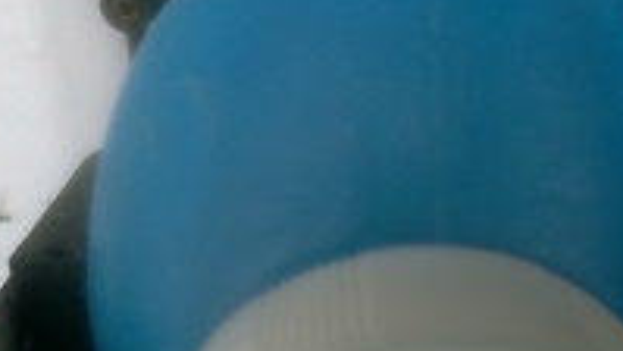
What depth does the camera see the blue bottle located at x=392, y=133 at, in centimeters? 8
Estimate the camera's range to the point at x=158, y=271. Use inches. 3
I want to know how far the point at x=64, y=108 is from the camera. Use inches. 11
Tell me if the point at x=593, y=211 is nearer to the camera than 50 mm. no
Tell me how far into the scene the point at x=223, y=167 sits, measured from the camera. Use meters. 0.08
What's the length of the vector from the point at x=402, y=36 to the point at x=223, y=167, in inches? 1
